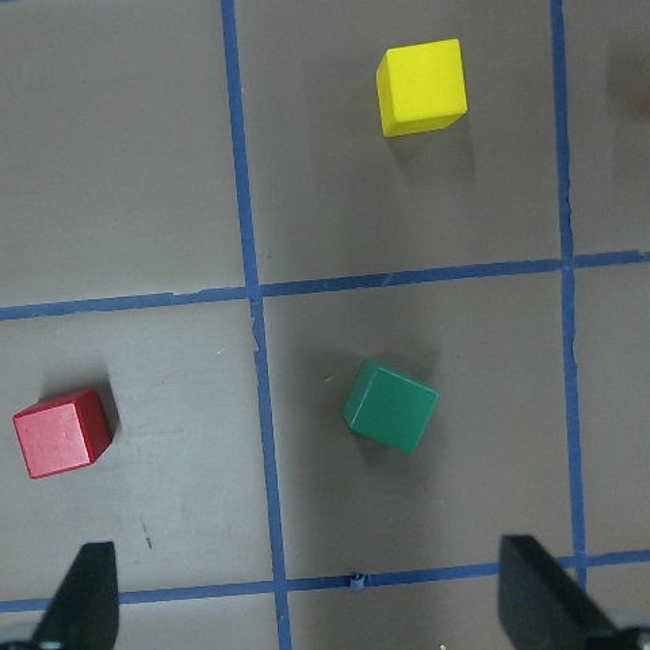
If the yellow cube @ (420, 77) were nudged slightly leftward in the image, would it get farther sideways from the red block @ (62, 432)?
no
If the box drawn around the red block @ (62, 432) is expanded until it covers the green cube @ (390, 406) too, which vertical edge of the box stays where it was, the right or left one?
left
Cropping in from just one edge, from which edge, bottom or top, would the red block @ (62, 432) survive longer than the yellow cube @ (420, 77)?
top
